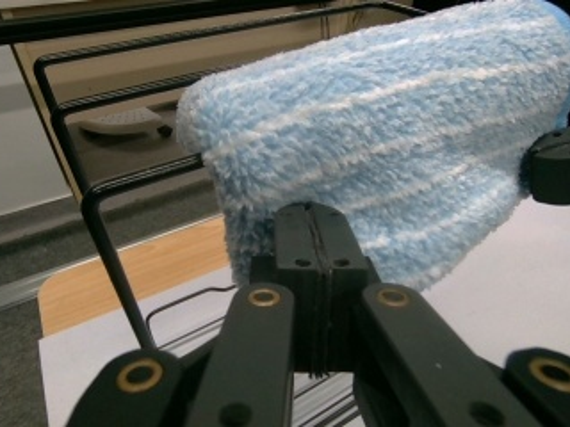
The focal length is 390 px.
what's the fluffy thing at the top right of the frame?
a blue and white striped towel
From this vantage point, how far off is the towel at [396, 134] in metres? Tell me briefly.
Roughly 0.126 m from the viewpoint.
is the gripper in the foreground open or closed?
The gripper is closed, with its fingers pressed together.
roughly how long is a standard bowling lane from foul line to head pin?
about 60 feet (18.3 m)
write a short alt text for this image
A black robot gripper holds a striped blue cloth by a black wire rack on a table.
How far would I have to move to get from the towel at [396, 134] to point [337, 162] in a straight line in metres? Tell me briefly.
It comes to 0.022 m.
